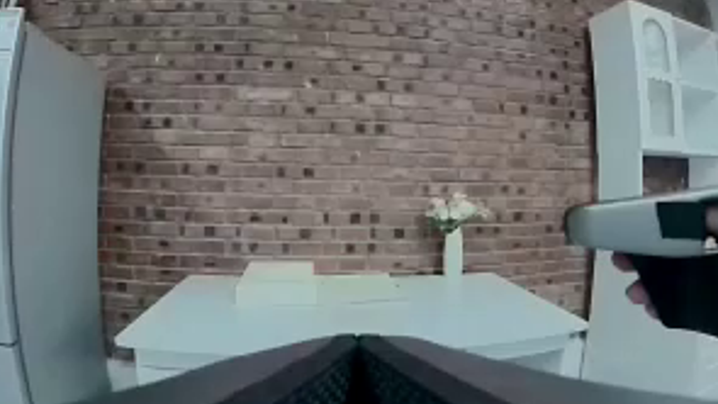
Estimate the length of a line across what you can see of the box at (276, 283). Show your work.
Physical span ≈ 24.1 cm
Opposite edges: (237, 283), (315, 283)
Span in pixels = 315 − 237 = 78 px
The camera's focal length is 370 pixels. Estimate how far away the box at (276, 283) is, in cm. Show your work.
Depth = focal length × physical span ÷ span in pixels = 370 × 24.1 ÷ 78 = 114.3 cm
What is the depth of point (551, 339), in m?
0.862
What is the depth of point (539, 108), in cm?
161.2
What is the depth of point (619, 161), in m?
1.457
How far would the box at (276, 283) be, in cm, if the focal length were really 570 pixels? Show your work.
Depth = focal length × physical span ÷ span in pixels = 570 × 24.1 ÷ 78 = 176.1 cm
